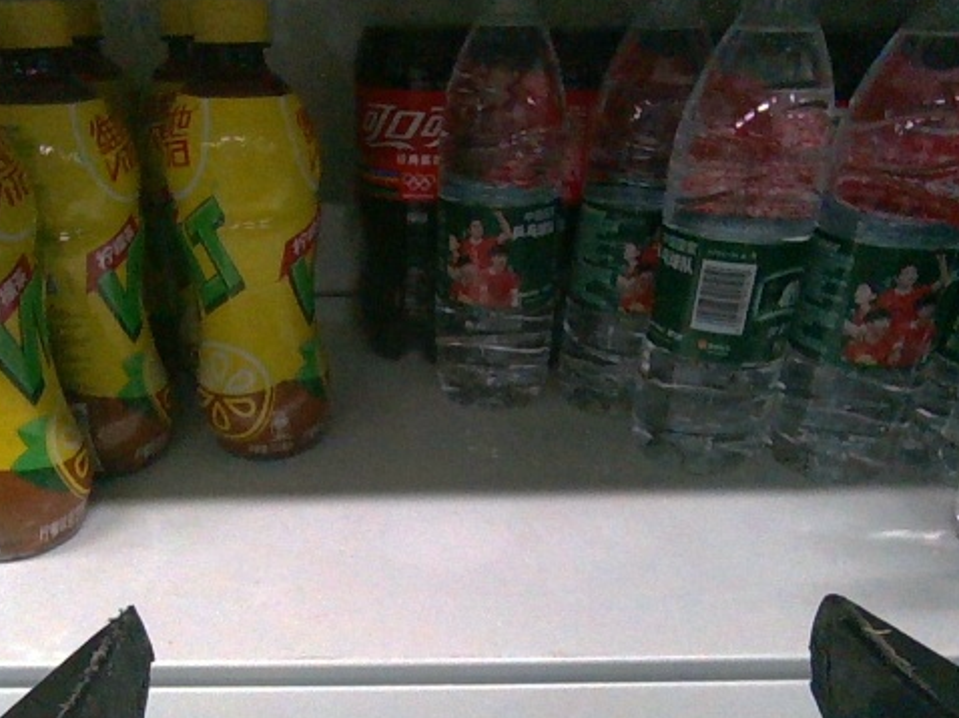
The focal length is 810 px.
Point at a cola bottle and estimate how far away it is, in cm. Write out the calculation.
Position in the image: (396, 169)
Endpoints: (376, 352), (413, 25)
Span in the image = sqrt((413 - 376)^2 + (352 - 25)^2) = 329 px
Actual span ≈ 18.7 cm
Depth = focal length * actual span / span in the image = 810 * 18.7 / 329 = 46.0 cm
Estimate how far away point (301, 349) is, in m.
0.384
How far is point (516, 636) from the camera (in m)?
0.300
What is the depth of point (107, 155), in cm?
32.3
